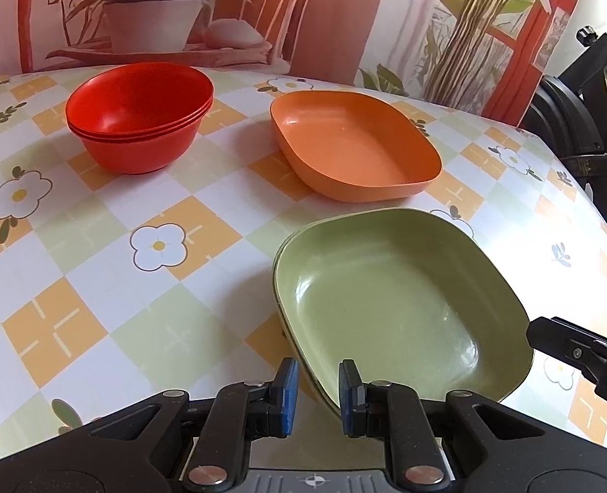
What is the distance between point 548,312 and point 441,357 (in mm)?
155

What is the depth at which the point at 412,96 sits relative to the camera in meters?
0.621

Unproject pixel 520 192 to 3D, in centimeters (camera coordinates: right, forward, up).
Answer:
(26.0, 38.7, 7.1)

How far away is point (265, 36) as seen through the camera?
496 mm

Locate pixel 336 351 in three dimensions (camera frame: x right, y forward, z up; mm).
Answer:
(18, 197, -58)

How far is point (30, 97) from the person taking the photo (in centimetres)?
32.1

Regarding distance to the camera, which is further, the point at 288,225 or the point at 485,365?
the point at 288,225

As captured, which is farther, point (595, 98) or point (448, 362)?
point (595, 98)

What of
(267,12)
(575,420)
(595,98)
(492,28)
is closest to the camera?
(575,420)

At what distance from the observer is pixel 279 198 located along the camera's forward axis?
0.936ft

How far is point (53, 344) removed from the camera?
0.175m

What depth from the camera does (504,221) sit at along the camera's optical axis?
34.0 centimetres

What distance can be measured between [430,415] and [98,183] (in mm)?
278

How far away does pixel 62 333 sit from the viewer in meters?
0.181

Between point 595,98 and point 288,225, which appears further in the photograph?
point 595,98

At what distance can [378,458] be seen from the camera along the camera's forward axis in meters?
0.178

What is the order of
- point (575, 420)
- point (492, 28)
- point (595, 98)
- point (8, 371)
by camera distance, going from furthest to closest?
point (595, 98)
point (492, 28)
point (575, 420)
point (8, 371)

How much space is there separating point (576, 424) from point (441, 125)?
1.260 ft

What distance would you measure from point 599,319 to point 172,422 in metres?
0.403

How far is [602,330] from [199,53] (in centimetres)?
62.8

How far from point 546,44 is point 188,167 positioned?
2.345 feet

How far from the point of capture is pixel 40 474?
4.6 cm

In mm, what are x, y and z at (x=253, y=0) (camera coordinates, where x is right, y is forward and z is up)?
(-74, 440, 357)
